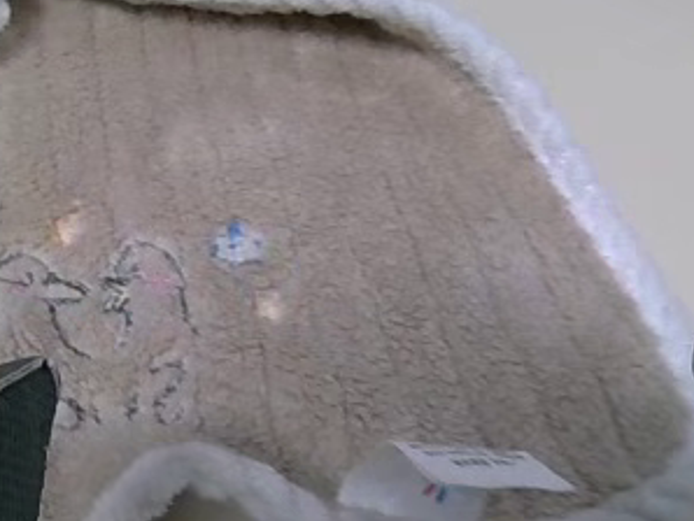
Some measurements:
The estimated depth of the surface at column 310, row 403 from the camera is 16cm.
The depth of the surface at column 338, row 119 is 21cm.
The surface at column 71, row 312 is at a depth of 17cm.
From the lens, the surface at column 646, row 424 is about 16cm away.
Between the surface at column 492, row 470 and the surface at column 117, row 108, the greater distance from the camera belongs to the surface at column 117, row 108.
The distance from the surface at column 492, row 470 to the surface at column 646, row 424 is 3cm.
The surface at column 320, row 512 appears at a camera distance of 15cm.
